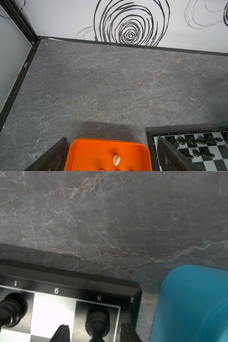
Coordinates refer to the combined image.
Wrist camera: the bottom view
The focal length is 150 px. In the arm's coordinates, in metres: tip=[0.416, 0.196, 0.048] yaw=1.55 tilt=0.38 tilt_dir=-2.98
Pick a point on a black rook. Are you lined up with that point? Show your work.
Black rook: at (97, 316)
Spot straight below the gripper: (92, 331)
Offset right in the image: about 0.003 m
Offset up in the image: about 0.002 m
Image right, in the arm's axes = (cos(yaw), sin(yaw)) = (cos(1.55), sin(1.55)) = (0.021, 1.000)
Image up, in the arm's axes = (-sin(yaw), cos(yaw)) = (-1.000, 0.021)
Move = offset right * image right + offset up * image up = 0.003 * (0.021, 1.000) + 0.002 * (-1.000, 0.021) = (-0.002, 0.003) m
Goal = tip + move = (0.416, 0.196) + (-0.002, 0.003) = (0.414, 0.199) m
Length of the move = sqrt((-0.002)^2 + 0.003^2) = 0.004 m
Lined up (within 0.02 m)? 0.004 < 0.02, so yes
